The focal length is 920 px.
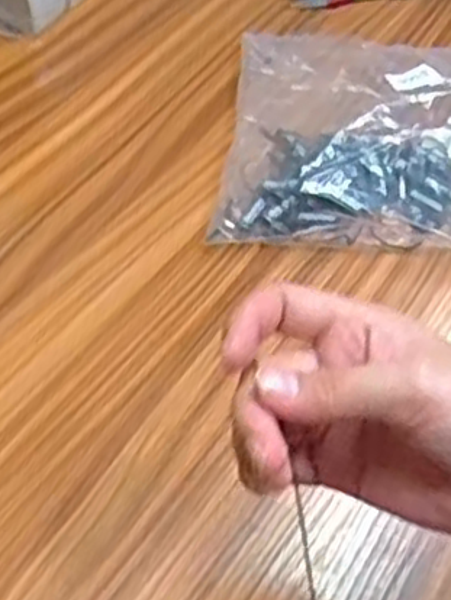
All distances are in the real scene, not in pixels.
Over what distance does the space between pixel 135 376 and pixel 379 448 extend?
0.193m

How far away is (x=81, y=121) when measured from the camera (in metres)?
0.610

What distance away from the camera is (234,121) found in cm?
60.6

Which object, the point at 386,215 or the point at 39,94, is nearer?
the point at 386,215

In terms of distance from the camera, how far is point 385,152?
0.545 metres

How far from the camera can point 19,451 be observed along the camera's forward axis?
468 millimetres

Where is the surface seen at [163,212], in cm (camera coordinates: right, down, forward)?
(-3.8, -5.4, 56.3)

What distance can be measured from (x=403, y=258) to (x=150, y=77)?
8.99 inches

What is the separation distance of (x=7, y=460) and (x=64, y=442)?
28 mm

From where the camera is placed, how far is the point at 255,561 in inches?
17.22

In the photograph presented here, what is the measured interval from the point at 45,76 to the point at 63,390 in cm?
24.5

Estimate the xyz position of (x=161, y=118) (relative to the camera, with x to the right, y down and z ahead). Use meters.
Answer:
(-0.044, -0.126, 0.627)

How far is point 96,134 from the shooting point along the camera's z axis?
60.7cm

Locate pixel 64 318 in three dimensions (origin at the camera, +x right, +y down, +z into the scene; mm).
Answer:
(-89, 9, 519)

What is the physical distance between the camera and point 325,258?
552 mm

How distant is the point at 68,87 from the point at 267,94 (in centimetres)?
13.6

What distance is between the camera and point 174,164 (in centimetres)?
59.2

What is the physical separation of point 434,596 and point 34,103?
394 millimetres

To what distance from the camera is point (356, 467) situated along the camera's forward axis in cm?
34.1
